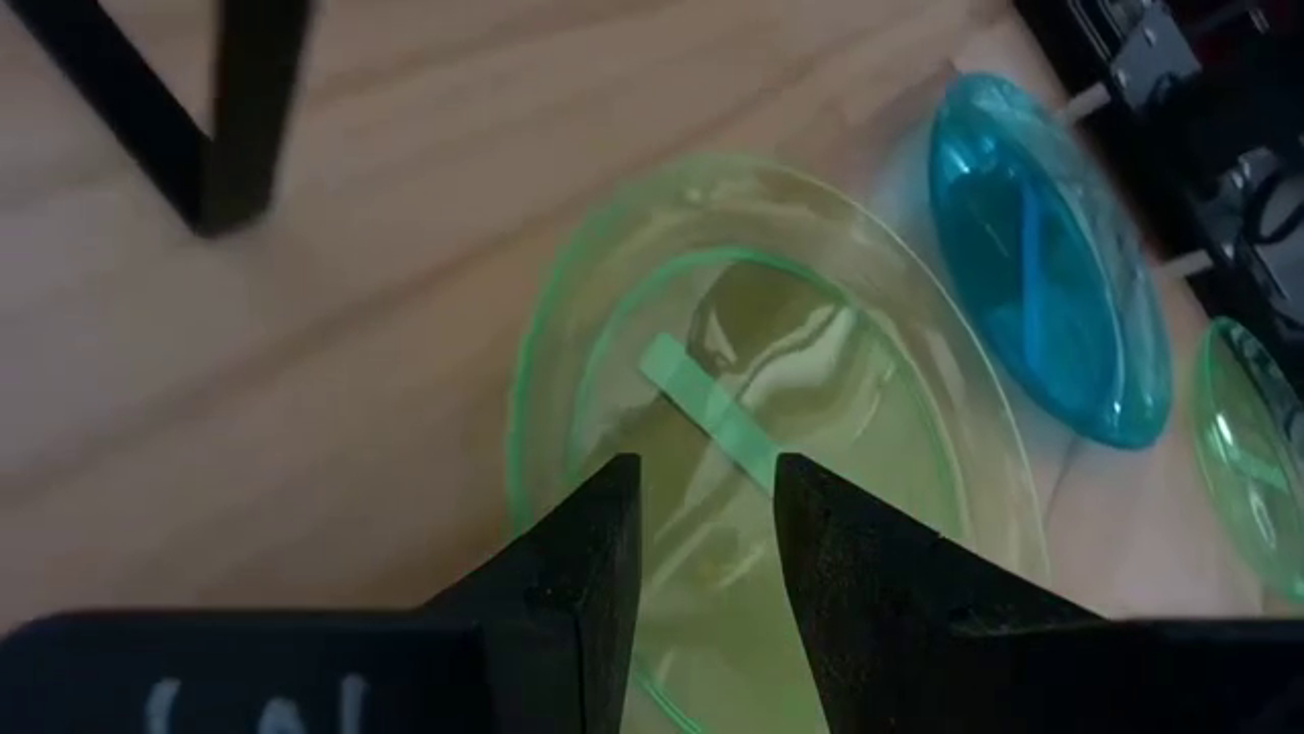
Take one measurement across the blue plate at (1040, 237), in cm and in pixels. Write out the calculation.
Actual size ≈ 15.7 cm
Edge pixels: (942, 104), (1158, 436)
Size in the image = √((1158 − 942)² + (436 − 104)²) = 396 px
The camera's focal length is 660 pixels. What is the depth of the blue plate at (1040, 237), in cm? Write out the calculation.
Depth = focal length × actual size / size in the image = 660 × 15.7 / 396 = 26.2 cm
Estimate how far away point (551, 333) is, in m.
0.133
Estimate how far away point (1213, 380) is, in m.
0.340
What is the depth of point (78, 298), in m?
0.093
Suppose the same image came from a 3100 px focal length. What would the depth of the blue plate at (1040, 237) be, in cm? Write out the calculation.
Depth = focal length × actual size / size in the image = 3100 × 15.7 / 396 = 122.9 cm
